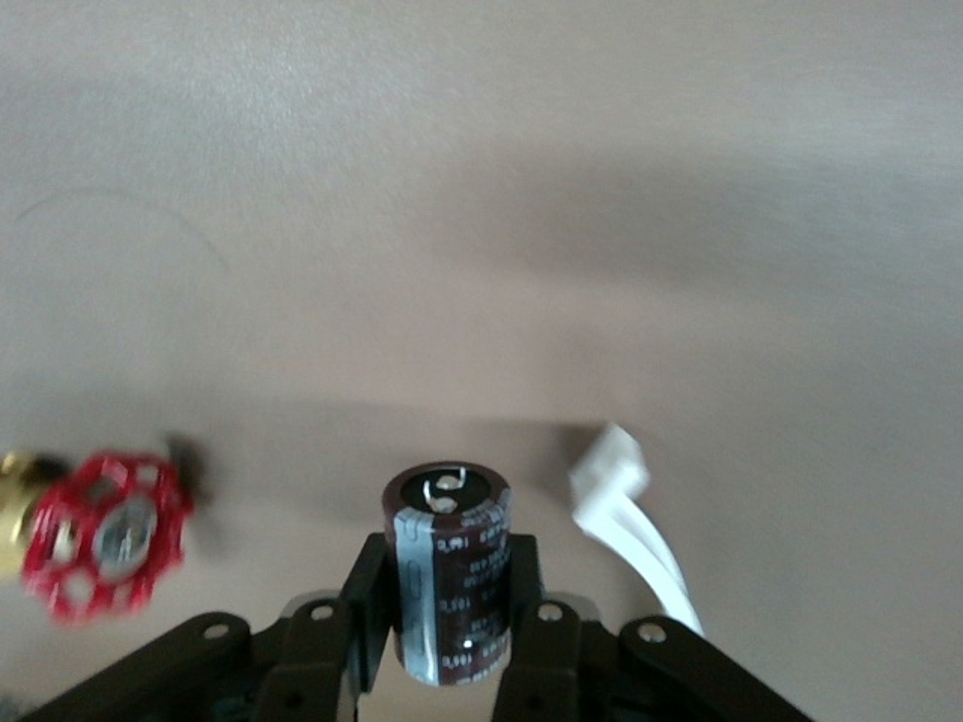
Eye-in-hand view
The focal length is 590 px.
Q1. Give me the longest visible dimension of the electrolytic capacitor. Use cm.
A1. 5.1 centimeters.

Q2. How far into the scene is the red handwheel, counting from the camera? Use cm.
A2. 16.7 centimeters.

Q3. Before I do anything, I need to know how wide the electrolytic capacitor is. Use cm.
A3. 2.5 centimeters.

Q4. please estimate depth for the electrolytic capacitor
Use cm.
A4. 12.7 centimeters.

